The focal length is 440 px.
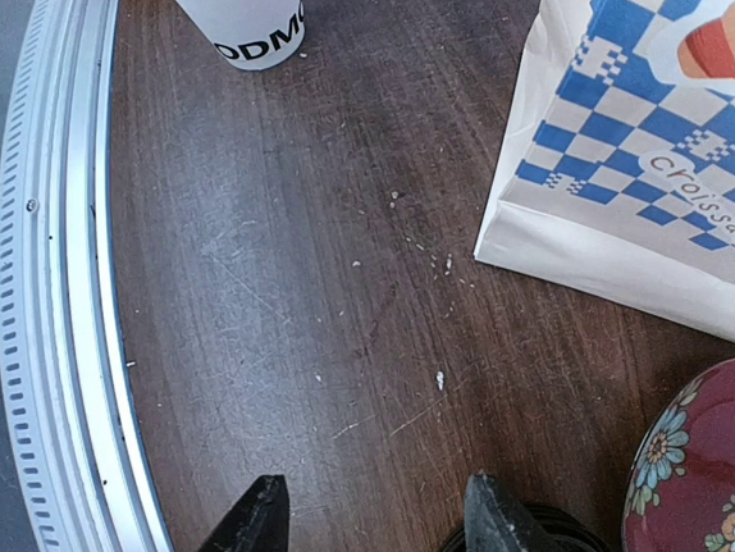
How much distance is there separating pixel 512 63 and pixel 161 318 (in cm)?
27.4

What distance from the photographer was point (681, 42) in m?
0.056

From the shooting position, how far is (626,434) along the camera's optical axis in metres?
0.203

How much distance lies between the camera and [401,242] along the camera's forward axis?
0.235 metres

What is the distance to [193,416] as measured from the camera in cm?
22.8

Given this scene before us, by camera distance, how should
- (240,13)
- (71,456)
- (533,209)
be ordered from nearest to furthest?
(533,209), (240,13), (71,456)

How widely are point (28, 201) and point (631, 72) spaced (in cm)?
36.9

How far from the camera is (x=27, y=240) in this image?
25.9 centimetres

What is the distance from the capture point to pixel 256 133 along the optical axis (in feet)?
0.842

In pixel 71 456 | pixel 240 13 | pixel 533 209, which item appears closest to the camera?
pixel 533 209

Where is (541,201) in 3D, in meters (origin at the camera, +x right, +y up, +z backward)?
(0.062, 0.027, -0.147)

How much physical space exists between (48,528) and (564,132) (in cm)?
37.6

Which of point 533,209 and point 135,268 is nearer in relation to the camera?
point 533,209

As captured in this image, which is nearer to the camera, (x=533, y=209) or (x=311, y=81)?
(x=533, y=209)

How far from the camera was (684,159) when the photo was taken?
0.284 feet

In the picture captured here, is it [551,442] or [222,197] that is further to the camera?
[222,197]

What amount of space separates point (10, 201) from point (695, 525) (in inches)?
21.27

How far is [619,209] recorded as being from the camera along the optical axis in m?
0.128

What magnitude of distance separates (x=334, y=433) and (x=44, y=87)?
377 millimetres

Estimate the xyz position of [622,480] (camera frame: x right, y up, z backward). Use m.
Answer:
(0.144, -0.117, -0.198)

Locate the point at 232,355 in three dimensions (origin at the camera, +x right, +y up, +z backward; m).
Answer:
(-0.075, -0.044, -0.232)

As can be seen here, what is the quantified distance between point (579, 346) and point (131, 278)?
268 mm

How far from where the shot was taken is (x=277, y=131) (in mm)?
255
